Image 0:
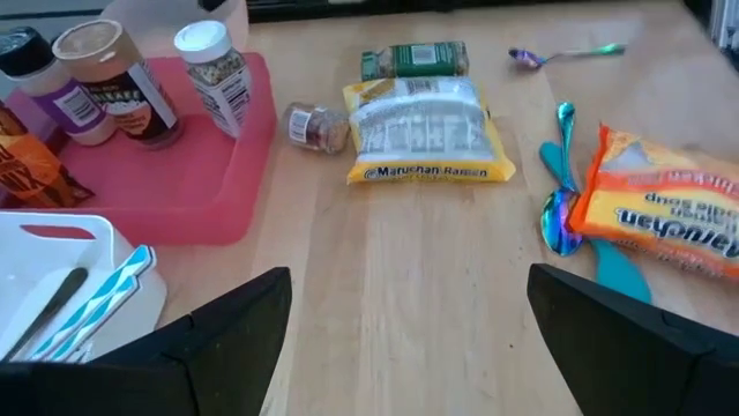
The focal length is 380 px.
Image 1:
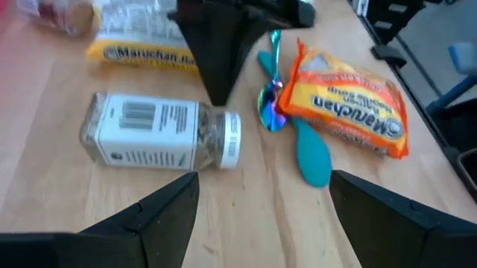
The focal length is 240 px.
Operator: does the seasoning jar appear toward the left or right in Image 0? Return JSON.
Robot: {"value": "left"}
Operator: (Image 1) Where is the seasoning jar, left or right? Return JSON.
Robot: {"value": "left"}
